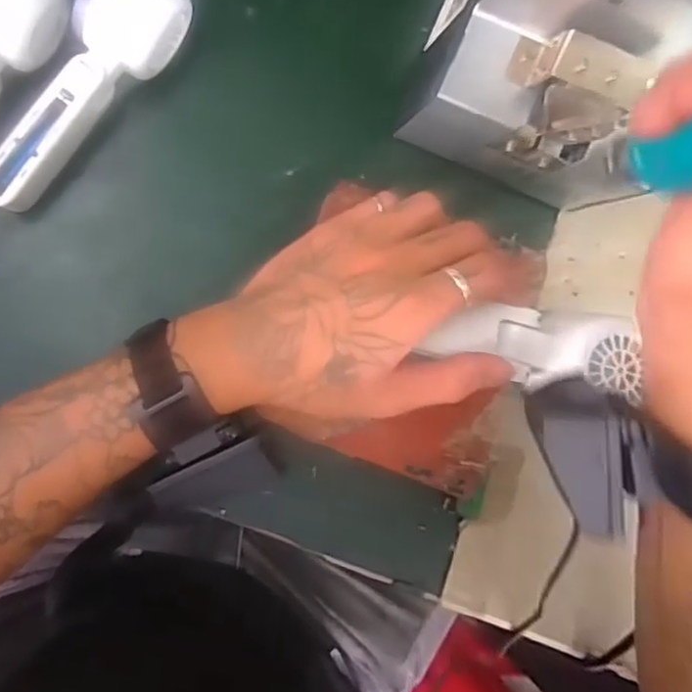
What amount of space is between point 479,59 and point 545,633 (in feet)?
1.114

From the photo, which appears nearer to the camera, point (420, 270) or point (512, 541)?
point (420, 270)

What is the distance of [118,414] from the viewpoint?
28.6 centimetres

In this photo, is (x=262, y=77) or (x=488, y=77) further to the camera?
(x=262, y=77)

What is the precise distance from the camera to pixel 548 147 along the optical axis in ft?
1.096

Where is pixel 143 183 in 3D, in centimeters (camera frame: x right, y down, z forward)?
(-13.0, -10.6, 35.2)

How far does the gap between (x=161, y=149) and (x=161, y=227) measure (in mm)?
51

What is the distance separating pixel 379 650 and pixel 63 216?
0.420 meters

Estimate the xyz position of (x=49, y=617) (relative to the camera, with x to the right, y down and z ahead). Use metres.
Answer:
(-0.212, 0.187, 0.420)

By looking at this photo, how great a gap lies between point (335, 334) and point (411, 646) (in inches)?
13.87

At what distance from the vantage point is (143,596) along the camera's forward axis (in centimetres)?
46.9

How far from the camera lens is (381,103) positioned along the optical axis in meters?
0.382

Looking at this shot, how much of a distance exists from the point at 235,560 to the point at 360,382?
0.272 m

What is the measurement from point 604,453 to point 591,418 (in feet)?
0.055

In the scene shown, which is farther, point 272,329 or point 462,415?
point 462,415

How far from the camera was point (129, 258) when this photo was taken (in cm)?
36.3

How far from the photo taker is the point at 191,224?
14.49 inches

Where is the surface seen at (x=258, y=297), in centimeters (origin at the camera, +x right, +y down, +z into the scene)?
(-4.8, -2.8, 30.9)

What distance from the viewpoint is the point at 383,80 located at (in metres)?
0.380

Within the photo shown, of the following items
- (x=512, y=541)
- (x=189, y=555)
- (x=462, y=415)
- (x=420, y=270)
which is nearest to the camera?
(x=420, y=270)

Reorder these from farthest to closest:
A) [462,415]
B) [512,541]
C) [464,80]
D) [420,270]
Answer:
1. [512,541]
2. [462,415]
3. [464,80]
4. [420,270]

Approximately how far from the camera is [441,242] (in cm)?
30.3

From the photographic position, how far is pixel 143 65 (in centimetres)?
31.1
